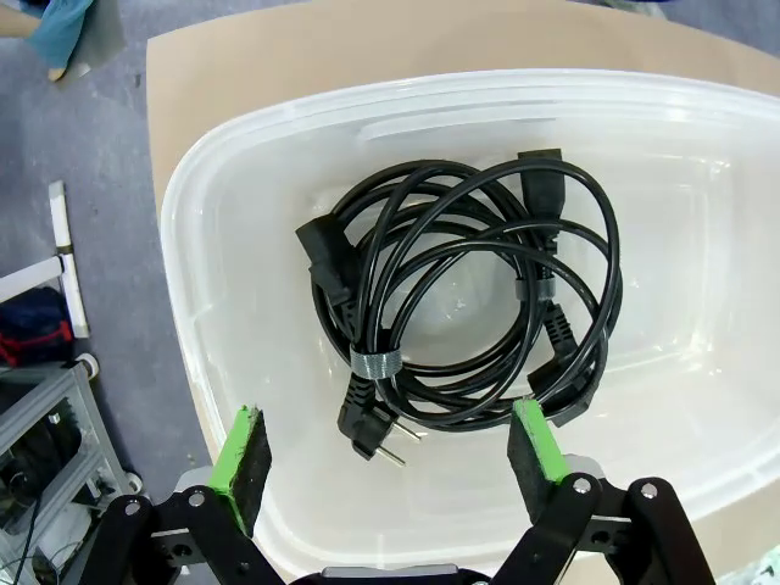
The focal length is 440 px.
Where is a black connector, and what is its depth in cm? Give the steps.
Pixel: (334, 268)
Endpoints: (312, 220), (351, 299)
Apparent size = √((351 − 312)² + (299 − 220)²) = 88 px
Real size ≈ 4.1 cm
Depth = focal length × real size ÷ apparent size = 440 × 4.1 ÷ 88 = 20.5 cm
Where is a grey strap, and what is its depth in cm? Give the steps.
Pixel: (372, 366)
Endpoints: (351, 364), (401, 364)
Apparent size = 401 − 351 = 50 px
Real size ≈ 2.3 cm
Depth = focal length × real size ÷ apparent size = 440 × 2.3 ÷ 50 = 20.2 cm
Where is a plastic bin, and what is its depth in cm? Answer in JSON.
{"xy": [680, 152], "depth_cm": 21.5}
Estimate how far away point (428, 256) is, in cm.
19.9
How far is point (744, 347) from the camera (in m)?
0.234
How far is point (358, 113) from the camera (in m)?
0.130
